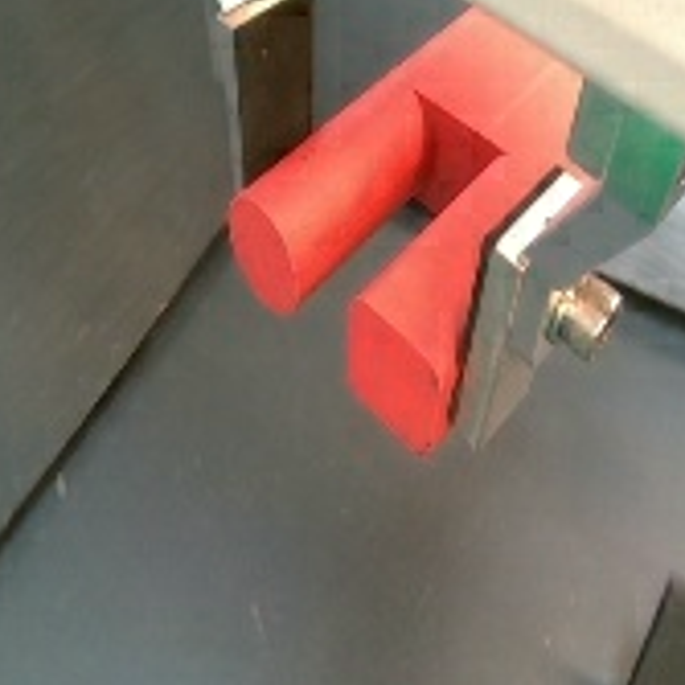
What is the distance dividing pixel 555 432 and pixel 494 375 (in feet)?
0.479

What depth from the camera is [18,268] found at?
234 millimetres

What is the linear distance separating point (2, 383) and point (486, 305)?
0.182 metres

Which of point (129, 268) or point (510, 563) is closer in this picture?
point (510, 563)

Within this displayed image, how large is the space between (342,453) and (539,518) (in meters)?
0.077

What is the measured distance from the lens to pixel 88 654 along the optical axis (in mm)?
207

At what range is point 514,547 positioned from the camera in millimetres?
234

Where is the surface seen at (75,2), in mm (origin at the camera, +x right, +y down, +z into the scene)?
(-107, -102, 262)

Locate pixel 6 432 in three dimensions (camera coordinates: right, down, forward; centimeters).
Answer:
(-12.0, 2.4, 22.4)

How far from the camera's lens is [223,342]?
27.7 cm

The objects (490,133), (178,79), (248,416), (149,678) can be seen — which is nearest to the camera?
(490,133)

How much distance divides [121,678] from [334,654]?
7.1 centimetres

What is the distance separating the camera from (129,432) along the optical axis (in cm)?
25.2

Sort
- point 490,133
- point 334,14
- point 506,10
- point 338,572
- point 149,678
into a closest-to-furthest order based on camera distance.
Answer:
point 506,10, point 490,133, point 149,678, point 338,572, point 334,14

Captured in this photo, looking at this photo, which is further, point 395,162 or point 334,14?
point 334,14

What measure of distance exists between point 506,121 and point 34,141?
17.5 centimetres

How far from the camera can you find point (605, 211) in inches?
4.23

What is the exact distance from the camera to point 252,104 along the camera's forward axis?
0.160 metres

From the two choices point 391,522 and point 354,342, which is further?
point 391,522

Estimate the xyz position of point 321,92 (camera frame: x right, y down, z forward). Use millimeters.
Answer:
(-10, -94, 332)

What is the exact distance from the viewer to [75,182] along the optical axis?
0.253 metres

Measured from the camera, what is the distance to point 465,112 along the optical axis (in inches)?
6.93

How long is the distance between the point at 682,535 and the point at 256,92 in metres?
0.196
